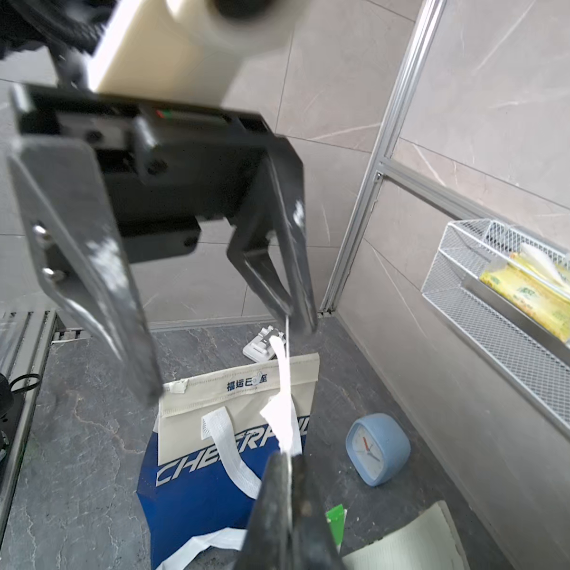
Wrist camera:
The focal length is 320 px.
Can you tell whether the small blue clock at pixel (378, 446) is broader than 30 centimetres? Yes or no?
No.

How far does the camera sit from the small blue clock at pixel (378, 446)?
526 millimetres from the camera.

